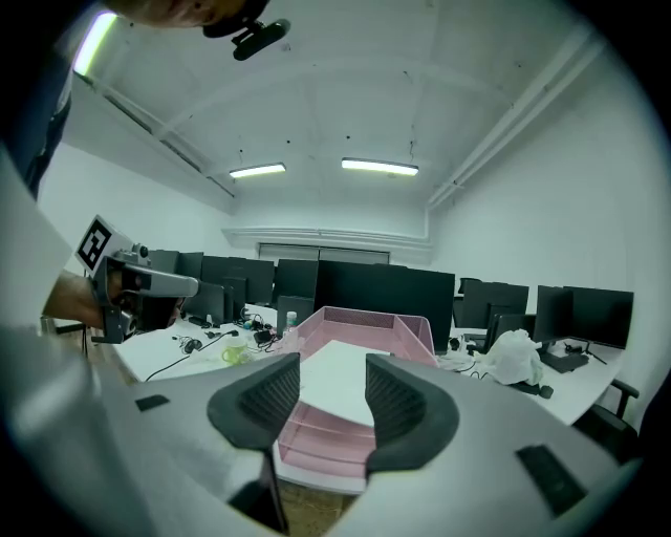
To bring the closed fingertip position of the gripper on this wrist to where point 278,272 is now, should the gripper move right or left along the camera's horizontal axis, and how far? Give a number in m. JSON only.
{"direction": "left", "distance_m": 0.413}

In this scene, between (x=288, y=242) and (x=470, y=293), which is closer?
(x=470, y=293)

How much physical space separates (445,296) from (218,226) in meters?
4.551

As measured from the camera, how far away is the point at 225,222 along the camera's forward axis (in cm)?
357.4

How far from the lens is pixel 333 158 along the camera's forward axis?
8.625 feet

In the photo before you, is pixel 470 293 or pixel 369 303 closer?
pixel 369 303

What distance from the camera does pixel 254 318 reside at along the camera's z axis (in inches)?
39.47

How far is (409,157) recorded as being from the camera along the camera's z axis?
2.343 m

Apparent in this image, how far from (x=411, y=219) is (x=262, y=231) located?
3451mm

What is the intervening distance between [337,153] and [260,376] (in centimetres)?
328.1

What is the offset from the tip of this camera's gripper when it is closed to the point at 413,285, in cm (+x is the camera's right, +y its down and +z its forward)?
(29.0, 0.2, 43.3)

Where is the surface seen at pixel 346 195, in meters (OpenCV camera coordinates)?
(0.249, -1.729, 3.433)

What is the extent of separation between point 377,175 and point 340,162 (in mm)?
846

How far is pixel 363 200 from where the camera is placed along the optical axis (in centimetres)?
340.3

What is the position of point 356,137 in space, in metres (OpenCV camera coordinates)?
(0.348, -2.169, 2.127)

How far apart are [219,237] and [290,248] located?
1.871 meters

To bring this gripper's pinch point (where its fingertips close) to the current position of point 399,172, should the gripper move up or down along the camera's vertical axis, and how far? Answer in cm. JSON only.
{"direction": "up", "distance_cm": 159.0}

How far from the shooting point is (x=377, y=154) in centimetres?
241.9

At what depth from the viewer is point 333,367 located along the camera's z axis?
22.6 centimetres

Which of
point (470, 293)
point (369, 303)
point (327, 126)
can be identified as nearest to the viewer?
point (369, 303)

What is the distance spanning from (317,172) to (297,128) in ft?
3.539

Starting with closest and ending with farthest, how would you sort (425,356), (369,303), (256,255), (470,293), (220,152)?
(425,356) → (369,303) → (470,293) → (220,152) → (256,255)

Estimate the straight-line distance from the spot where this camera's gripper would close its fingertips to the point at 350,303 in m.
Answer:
0.459

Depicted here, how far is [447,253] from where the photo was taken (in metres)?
2.851

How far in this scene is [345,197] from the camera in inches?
135.37

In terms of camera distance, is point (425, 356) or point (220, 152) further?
point (220, 152)

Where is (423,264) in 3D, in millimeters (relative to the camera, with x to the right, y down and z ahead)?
(2070, -138, 3471)
